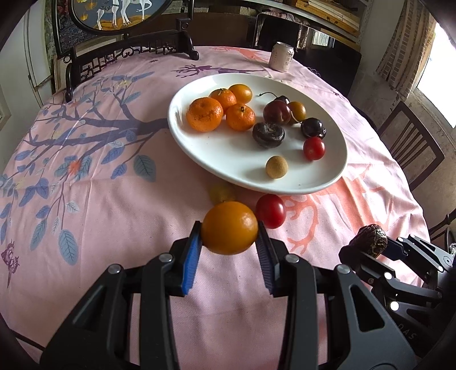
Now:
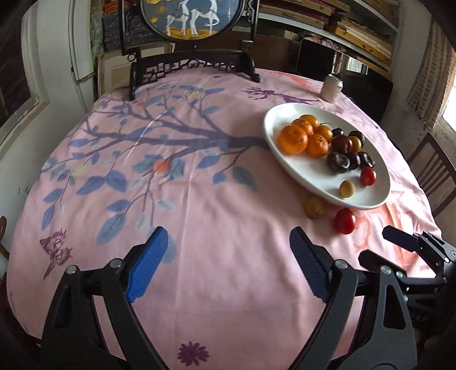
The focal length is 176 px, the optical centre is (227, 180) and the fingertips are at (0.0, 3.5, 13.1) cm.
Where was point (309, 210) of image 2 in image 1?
[214, 200]
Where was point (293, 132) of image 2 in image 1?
[200, 105]
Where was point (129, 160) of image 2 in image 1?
[53, 166]
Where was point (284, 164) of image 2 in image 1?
[181, 146]
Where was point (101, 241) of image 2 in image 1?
[32, 248]
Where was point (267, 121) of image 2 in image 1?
[177, 98]
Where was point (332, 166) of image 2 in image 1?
[258, 139]
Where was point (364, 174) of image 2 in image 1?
[308, 146]
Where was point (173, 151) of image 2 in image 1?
[86, 149]
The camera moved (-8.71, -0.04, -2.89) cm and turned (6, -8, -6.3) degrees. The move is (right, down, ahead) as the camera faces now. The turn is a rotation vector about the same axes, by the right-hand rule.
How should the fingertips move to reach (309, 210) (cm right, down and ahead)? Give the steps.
Match in image 1: (214, 200)
Lens distortion: too large to triangulate
Estimated depth ≈ 18.6 cm
Right of the camera ≈ 9.5 cm
Down from the camera ≈ 3.5 cm
From the fingertips = (right, down, depth) - fingertips = (9.5, 3.5, 18.6) - (0.0, 3.5, 13.1) = (9.5, 0.0, 5.5) cm
Would closing now pinch that exact spot? no
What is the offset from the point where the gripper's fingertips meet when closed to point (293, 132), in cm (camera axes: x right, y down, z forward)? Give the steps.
Match in image 1: (200, 105)
Lens distortion: too large to triangulate
Estimated depth ≈ 22.8 cm
Right of the camera ≈ 9.2 cm
Down from the camera ≈ -6.7 cm
From the fingertips = (right, down, depth) - fingertips = (9.2, -6.7, 22.8) - (0.0, 3.5, 13.1) = (9.2, -10.2, 9.7) cm
Would closing now pinch that exact spot? no
